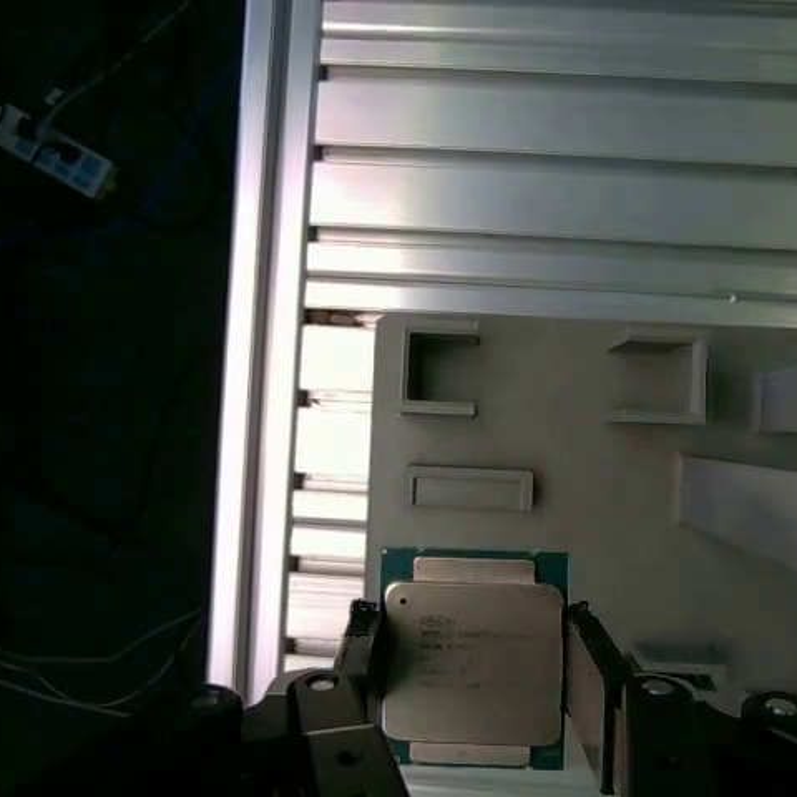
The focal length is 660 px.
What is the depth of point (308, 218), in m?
0.319
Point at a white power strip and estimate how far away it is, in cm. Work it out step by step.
Pixel: (87, 173)
Edge pixels: (42, 172), (63, 136)
Span in pixels = √((63 - 42)² + (172 - 136)²) = 42 px
Real span ≈ 7.4 cm
Distance = focal length × real span / span in pixels = 660 × 7.4 / 42 = 116.3 cm
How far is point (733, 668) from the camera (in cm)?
30.1
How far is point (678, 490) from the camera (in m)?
0.303
